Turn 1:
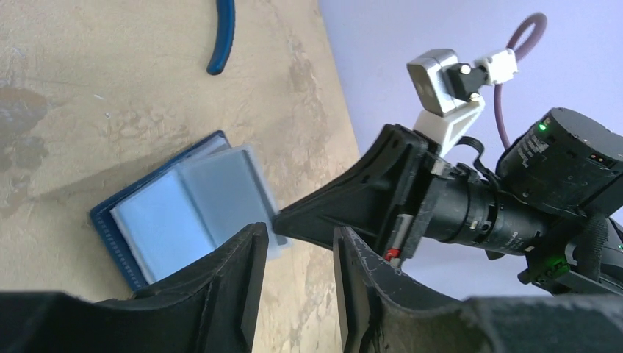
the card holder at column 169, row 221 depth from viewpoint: 0.222 meters.
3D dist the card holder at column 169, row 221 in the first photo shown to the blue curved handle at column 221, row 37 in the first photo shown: 0.196 meters.
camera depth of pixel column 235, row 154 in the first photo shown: 0.227 meters.
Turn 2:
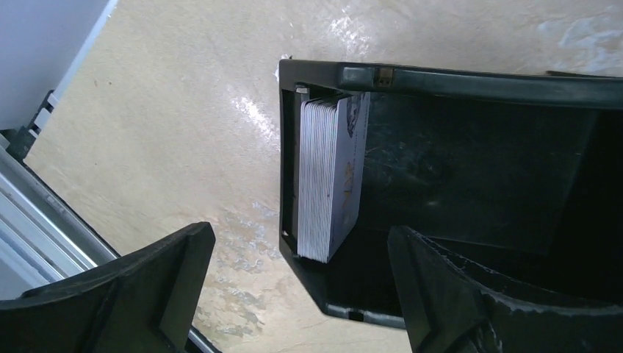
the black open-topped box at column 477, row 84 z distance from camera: 0.108 meters.
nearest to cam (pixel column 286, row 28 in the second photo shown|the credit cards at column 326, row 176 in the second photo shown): The credit cards at column 326, row 176 in the second photo shown.
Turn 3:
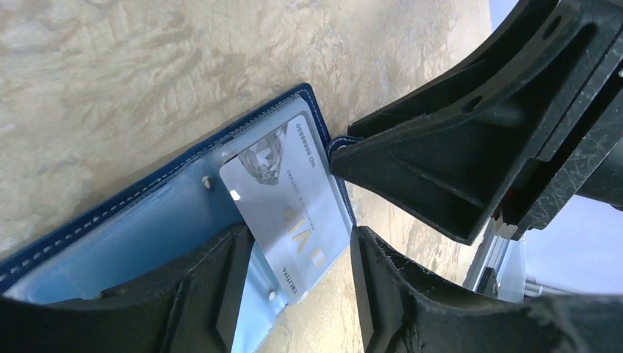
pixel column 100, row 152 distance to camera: 0.110 meters.
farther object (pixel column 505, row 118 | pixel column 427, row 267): Pixel column 427, row 267.
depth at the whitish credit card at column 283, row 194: 0.159 meters.
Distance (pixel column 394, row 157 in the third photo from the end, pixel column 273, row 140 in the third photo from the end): 0.208 meters.
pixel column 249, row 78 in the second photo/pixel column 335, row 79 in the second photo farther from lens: Pixel column 249, row 78 in the second photo.
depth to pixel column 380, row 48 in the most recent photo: 0.229 meters.
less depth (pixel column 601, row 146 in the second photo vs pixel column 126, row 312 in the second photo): Pixel column 126, row 312 in the second photo.
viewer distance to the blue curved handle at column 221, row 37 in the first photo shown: 0.316 meters.
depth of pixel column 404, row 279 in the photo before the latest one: 0.124 meters.
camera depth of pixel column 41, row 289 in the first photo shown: 0.175 meters.
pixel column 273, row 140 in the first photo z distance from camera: 0.390 meters.
